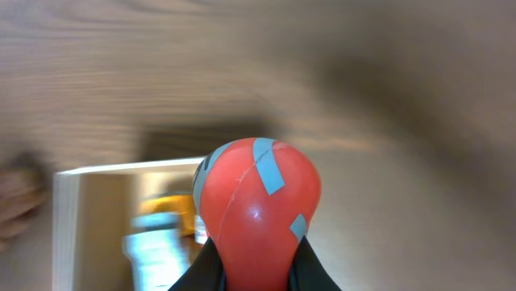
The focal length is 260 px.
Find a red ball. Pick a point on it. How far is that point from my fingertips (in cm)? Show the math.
Where the fingertips would meet: at (255, 240), depth ≈ 9.5 cm
Red ball: at (256, 181), depth ≈ 7.4 cm
Ahead = object depth - fingertip depth = 7.4 - 9.5 = -2.1 cm
Right of the fingertips ≈ 0.1 cm
Down from the fingertips ≈ -2.4 cm
Distance = √(ahead² + right² + down²) = √((-2.1)² + 0.1² + (-2.4)²) = 3.2 cm
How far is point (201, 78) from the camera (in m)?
0.358
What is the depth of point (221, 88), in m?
0.352
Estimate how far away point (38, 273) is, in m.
0.353
